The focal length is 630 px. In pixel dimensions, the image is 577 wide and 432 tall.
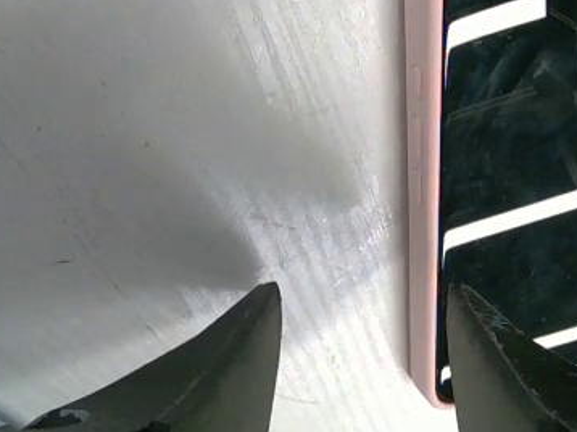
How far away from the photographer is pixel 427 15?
0.125 m

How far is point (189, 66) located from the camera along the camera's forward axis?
122 millimetres

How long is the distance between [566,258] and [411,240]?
1.93 inches

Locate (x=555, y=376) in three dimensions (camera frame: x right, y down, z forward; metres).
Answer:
(0.038, 0.023, 0.085)

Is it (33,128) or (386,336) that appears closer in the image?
(33,128)

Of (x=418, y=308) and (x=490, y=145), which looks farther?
(x=418, y=308)

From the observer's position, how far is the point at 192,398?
83 mm

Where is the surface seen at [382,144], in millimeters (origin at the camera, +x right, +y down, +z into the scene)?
(23, -17, 149)

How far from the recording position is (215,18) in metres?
0.120

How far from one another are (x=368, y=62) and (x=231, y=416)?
0.259 ft

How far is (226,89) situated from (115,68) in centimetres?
2.1

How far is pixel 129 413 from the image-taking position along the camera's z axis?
0.252 ft

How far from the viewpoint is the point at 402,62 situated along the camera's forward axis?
0.458 feet

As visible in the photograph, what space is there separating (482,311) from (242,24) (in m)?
0.071

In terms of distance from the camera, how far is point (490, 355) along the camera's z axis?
96 millimetres

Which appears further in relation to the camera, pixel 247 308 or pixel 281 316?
pixel 281 316

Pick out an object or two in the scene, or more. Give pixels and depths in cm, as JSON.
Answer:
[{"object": "pink phone case", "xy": [421, 150], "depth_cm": 14.5}]

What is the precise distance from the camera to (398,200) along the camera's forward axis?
0.160 metres
